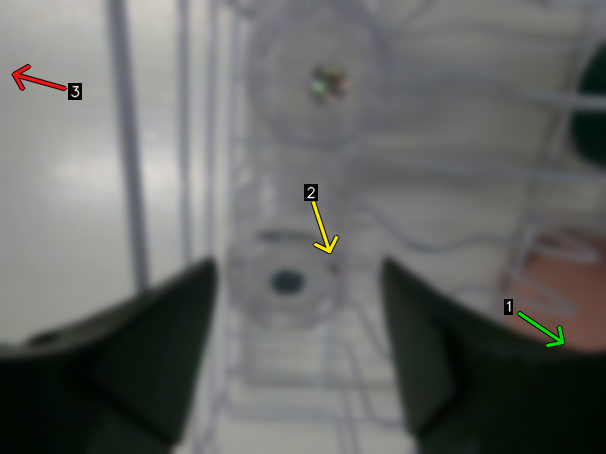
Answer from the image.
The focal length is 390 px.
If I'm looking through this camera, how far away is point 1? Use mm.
190 millimeters.
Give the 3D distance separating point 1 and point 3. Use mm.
307 millimeters.
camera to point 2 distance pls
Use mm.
146 millimeters.
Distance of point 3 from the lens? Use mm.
200 millimeters.
